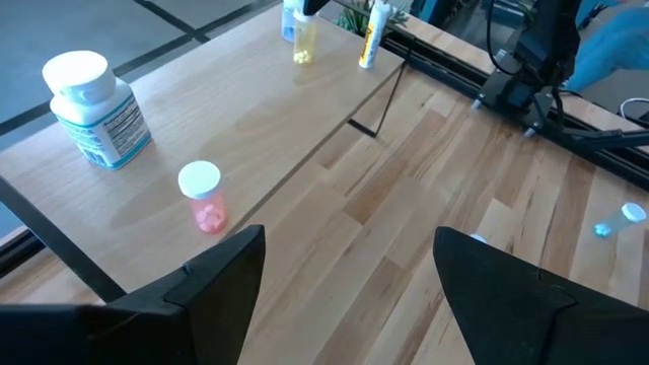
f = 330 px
Let's figure out how wide the large white labelled bottle at pixel <91, 106> is. Answer: approximately 55mm
So which is further, the slim white bottle at pixel <370, 37> or the large white labelled bottle at pixel <91, 106>? Answer: the slim white bottle
For this image, determine the depth of the pink vial. Answer: approximately 213mm
